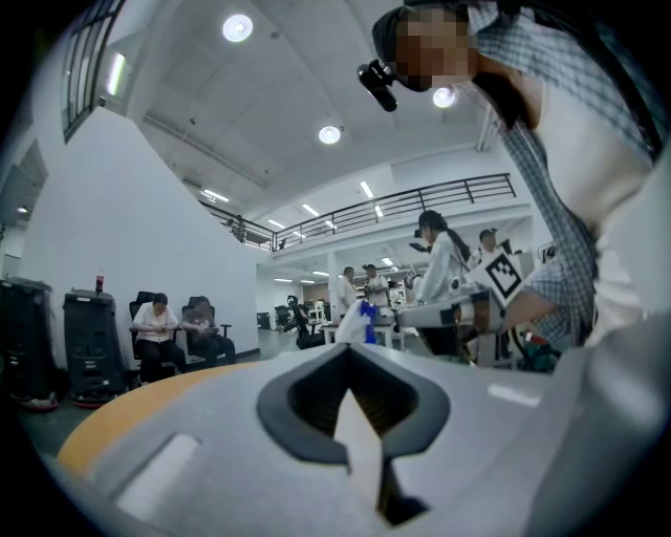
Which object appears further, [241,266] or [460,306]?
[241,266]

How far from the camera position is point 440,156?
9.800ft

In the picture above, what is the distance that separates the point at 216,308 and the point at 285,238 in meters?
3.386

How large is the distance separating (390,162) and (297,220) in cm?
442.6

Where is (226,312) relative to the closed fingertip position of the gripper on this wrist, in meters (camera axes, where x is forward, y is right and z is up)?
(2.007, -1.745, -0.629)

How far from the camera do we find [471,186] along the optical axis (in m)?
2.588

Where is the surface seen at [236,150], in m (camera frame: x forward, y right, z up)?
(3.309, -2.824, 3.268)

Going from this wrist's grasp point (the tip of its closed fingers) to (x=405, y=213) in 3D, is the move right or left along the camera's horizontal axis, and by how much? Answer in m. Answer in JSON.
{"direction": "right", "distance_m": 1.556}

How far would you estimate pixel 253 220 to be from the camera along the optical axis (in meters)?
5.461

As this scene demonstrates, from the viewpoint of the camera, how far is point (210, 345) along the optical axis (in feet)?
4.212

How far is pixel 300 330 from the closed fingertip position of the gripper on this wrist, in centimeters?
215.3

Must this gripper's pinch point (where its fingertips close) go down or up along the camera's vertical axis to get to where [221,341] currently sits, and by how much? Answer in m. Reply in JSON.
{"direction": "down", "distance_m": 0.768}

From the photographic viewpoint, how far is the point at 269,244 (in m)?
4.731

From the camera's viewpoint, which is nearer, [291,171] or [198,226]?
[198,226]

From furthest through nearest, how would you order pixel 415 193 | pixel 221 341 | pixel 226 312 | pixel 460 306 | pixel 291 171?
pixel 291 171 → pixel 415 193 → pixel 226 312 → pixel 221 341 → pixel 460 306

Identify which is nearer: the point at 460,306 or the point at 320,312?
the point at 460,306

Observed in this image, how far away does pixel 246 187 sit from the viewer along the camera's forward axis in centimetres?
471.7

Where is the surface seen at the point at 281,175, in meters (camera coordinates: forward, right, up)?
(4.587, -1.873, 3.051)

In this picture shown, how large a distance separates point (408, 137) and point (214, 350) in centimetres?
551.6

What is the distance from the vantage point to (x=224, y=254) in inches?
89.73

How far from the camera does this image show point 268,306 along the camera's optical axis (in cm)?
469.1

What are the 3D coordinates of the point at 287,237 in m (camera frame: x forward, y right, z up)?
(4.949, -1.651, 1.004)

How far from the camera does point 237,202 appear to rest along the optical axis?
532.9 cm

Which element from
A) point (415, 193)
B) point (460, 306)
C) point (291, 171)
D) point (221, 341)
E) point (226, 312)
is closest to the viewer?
point (460, 306)

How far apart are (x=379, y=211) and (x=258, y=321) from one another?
4539 millimetres

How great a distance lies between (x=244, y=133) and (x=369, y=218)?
3942mm

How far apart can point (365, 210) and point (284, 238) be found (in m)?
2.785
